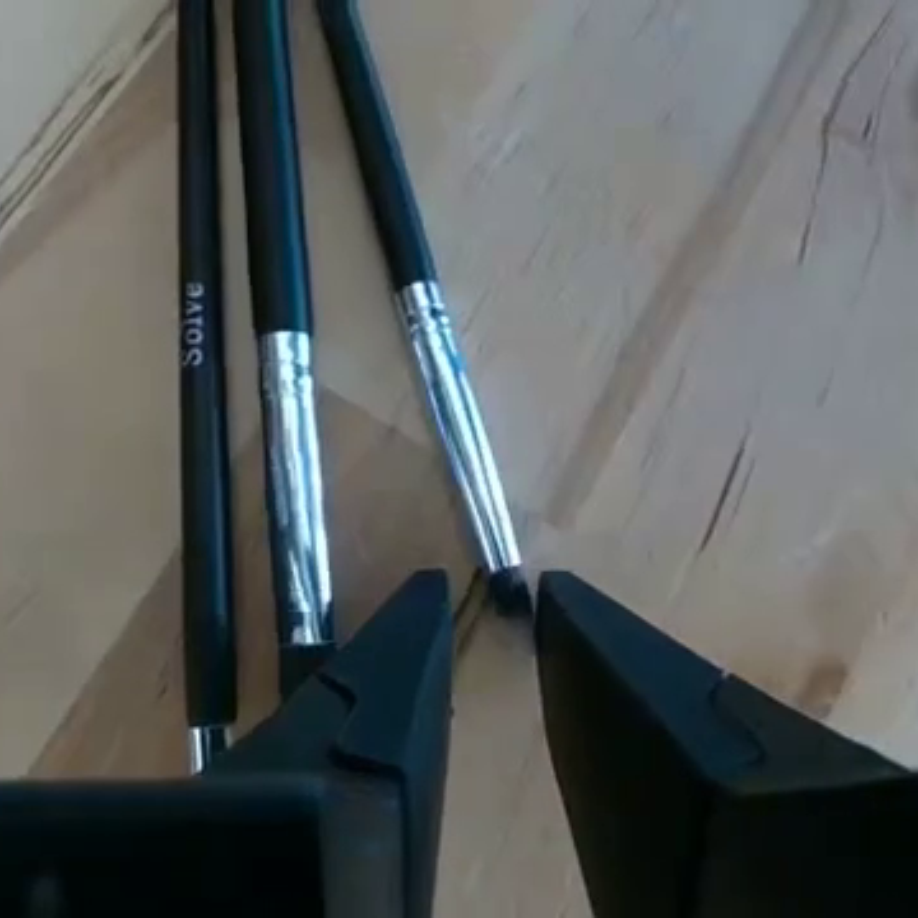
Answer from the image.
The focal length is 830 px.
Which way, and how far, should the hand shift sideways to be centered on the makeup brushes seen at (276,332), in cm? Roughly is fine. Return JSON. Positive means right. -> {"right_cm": -3}
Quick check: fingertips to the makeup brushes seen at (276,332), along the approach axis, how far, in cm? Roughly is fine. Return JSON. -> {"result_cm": 1}
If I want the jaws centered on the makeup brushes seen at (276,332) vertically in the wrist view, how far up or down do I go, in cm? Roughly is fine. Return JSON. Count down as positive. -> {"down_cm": -3}
